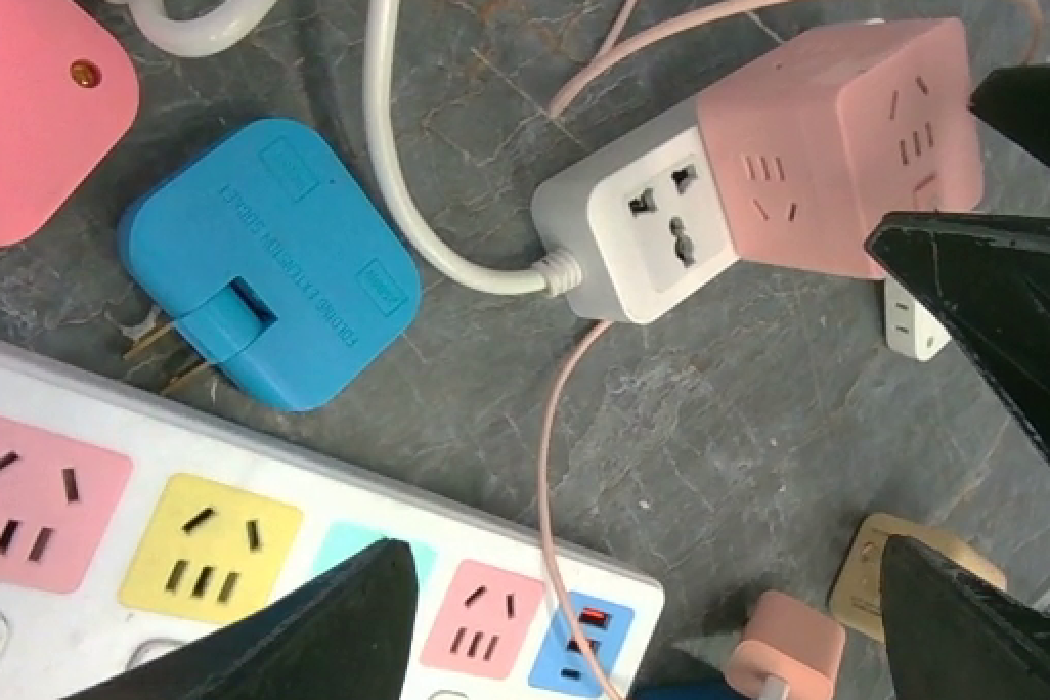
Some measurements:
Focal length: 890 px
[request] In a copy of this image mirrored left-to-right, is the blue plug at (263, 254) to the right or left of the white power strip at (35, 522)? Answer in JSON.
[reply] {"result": "left"}
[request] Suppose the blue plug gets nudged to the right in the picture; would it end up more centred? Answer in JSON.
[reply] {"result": "yes"}
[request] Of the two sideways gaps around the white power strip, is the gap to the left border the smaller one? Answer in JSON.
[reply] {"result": "yes"}
